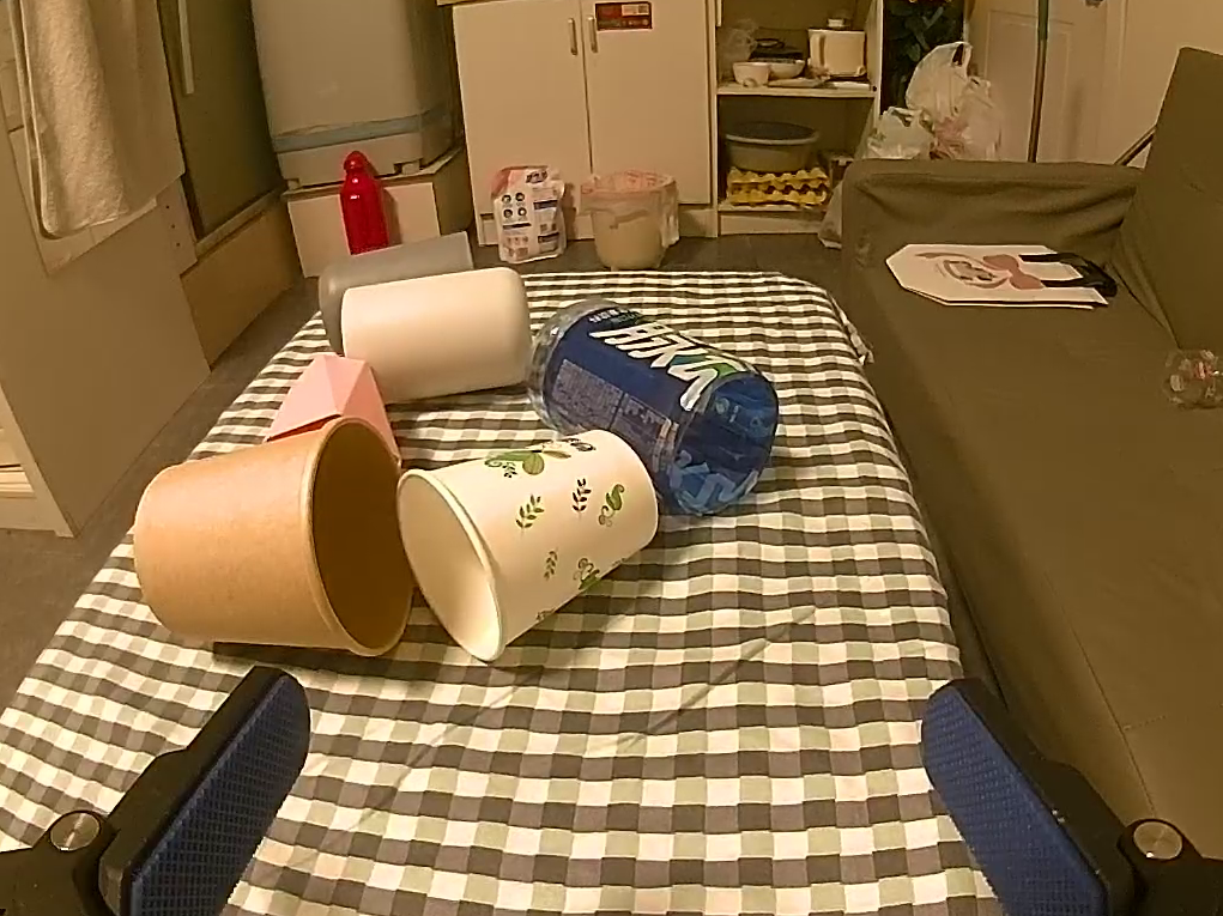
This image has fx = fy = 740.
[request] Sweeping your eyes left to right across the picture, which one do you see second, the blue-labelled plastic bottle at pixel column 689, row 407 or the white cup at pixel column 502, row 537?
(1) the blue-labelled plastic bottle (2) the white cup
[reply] 1
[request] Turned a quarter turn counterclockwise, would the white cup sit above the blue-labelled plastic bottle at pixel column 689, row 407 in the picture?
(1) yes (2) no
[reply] 2
